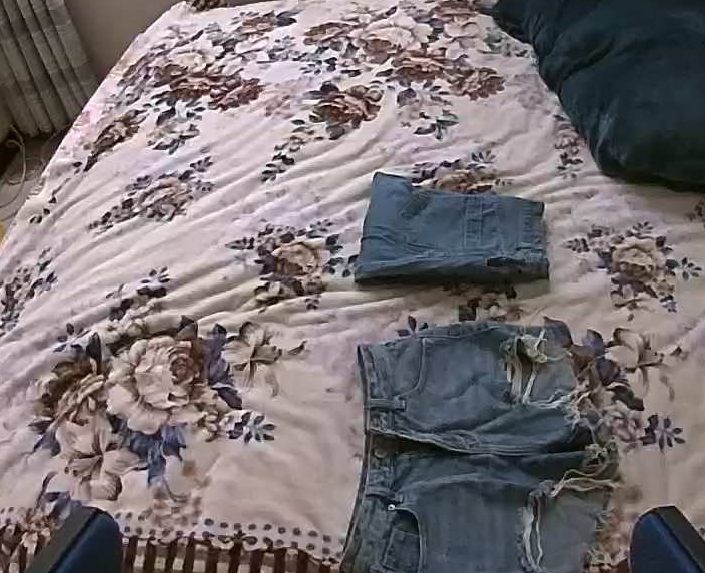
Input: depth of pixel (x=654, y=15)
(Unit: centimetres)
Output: roughly 116.5 centimetres
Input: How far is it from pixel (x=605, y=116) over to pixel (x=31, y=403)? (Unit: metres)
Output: roughly 1.187 metres
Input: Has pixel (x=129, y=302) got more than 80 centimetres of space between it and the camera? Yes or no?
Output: yes
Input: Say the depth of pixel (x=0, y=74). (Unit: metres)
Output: roughly 2.215 metres
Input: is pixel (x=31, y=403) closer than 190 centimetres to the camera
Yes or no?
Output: yes
